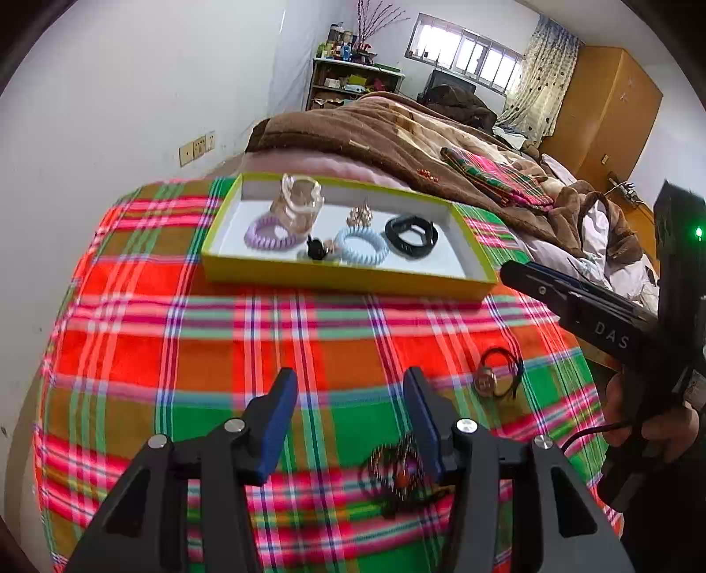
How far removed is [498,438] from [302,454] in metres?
0.124

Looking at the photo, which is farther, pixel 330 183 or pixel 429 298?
pixel 330 183

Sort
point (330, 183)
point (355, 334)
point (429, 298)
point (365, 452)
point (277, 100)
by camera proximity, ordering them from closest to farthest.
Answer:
1. point (365, 452)
2. point (355, 334)
3. point (429, 298)
4. point (330, 183)
5. point (277, 100)

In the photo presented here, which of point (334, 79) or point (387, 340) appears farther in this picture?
point (334, 79)

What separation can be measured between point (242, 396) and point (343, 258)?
0.157 metres

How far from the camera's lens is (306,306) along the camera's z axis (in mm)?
220

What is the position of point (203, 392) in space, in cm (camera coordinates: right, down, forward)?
(-9.8, 6.0, 15.7)

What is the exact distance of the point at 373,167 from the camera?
0.461 m

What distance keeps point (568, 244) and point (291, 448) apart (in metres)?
0.846

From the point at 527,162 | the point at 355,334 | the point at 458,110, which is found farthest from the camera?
the point at 458,110

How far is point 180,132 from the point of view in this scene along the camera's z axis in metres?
0.776

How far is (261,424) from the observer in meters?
0.080

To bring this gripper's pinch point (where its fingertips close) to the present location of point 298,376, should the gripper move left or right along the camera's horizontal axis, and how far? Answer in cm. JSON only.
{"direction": "left", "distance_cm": 3.5}

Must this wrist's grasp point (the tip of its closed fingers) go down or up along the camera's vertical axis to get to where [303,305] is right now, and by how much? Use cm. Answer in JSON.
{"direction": "up", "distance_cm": 3.3}

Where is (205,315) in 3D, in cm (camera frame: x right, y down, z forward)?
(-11.3, 1.0, 19.3)

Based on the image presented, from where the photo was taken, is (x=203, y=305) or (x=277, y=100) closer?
(x=203, y=305)

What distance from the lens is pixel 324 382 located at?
18.4cm

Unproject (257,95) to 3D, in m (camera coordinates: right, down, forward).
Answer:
(-0.525, -1.192, 1.149)

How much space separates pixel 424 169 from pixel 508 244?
0.312m

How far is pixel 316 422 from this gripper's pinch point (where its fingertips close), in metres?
0.059

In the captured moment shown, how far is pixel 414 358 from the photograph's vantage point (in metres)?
0.210

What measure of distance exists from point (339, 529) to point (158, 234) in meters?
0.311

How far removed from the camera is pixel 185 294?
7.91 inches

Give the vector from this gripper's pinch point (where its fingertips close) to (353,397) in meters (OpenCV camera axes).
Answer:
(0.003, 0.031, 0.051)

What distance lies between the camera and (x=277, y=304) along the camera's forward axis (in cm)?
21.5

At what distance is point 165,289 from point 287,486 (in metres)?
0.184

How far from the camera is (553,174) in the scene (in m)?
1.330
